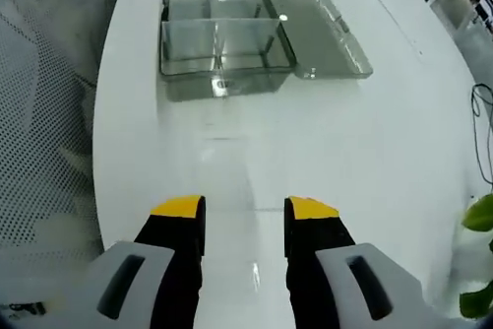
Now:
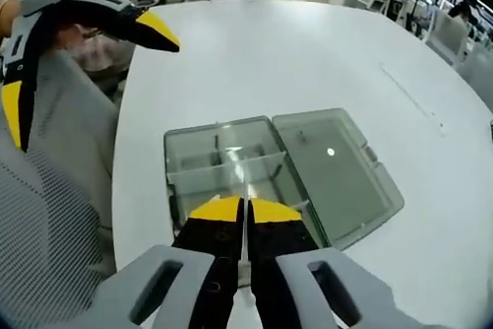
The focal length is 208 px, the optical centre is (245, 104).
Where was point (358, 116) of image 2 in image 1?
[338, 9]
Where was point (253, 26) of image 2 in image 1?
out of view
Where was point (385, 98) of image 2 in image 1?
[367, 9]
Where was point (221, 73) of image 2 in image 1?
out of view
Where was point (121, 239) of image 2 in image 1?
[107, 63]
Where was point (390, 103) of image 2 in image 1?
[371, 14]
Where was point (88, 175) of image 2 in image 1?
[88, 20]
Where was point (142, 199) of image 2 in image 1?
[135, 30]
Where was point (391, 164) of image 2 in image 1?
[364, 50]
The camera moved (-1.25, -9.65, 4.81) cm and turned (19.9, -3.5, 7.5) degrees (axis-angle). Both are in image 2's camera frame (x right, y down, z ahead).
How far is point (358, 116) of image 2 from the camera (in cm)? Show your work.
Match in image 1: (338, 9)
Lens distortion: too large to triangulate
Depth by eye ~ 30.8 cm
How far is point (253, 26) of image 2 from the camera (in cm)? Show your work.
Match in image 1: out of view, so can't triangulate
Depth by eye ~ 53.0 cm
